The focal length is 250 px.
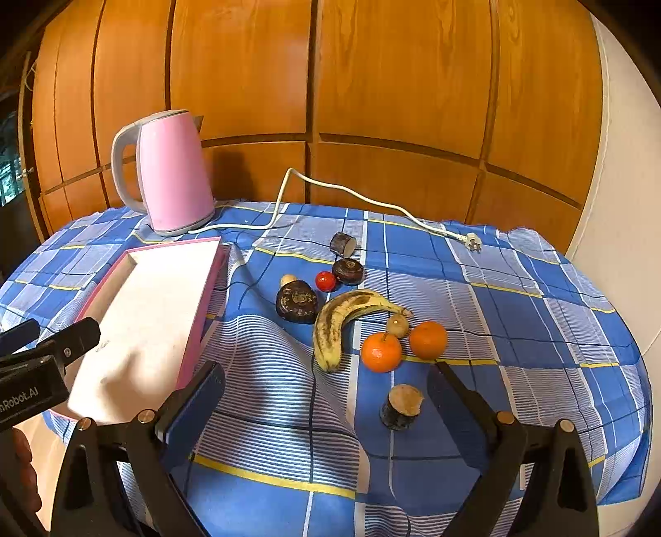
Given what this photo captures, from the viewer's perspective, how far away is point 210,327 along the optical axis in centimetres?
26.0

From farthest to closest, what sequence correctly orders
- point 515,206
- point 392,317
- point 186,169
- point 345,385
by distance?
point 515,206 → point 186,169 → point 392,317 → point 345,385

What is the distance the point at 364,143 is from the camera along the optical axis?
0.474 meters

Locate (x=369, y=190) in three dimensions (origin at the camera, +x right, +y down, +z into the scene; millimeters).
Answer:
(97, -219, 530)

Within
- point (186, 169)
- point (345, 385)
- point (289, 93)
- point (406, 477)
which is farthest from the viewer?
point (289, 93)

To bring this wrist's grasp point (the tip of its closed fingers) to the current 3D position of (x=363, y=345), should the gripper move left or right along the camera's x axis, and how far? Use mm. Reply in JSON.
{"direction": "right", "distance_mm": 35}

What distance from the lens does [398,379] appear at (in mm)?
227

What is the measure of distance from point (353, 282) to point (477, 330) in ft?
0.586

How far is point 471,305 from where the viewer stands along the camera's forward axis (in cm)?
31.8

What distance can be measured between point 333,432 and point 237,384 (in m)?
0.102

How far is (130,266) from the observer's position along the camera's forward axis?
340 millimetres

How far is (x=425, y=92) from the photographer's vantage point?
369mm

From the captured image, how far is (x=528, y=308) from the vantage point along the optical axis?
31.4 centimetres

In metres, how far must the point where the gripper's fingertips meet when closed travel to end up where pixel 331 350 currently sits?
0.099

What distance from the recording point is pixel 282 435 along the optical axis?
0.173 meters

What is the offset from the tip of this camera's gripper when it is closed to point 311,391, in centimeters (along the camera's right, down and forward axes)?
(-1.2, 4.2, 5.4)

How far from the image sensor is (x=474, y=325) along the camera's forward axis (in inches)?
11.30

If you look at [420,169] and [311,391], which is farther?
[420,169]

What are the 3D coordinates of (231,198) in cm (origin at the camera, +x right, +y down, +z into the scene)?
(-23.9, -22.8, 58.5)

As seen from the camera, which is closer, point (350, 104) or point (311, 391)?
point (311, 391)

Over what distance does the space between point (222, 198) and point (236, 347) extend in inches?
19.08

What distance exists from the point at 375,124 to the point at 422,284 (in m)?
0.347

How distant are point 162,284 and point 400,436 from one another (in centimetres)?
35.0

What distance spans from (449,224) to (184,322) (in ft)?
1.832

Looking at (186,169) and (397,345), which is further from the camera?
(186,169)

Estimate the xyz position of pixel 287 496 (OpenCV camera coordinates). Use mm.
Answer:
(-27, 151, 137)

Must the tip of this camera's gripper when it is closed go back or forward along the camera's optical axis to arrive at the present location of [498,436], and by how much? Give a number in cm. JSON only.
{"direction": "back", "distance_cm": 7.5}
